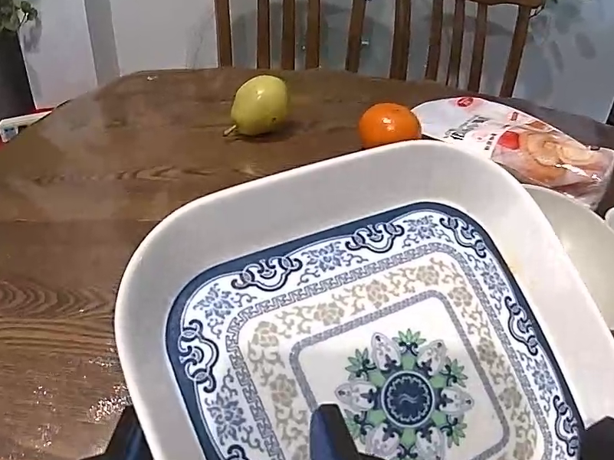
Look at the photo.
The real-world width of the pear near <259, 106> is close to 5.4 centimeters.
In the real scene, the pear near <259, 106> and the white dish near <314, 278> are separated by 33.1 centimeters, point to point.
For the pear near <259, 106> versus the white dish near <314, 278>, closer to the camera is the white dish.
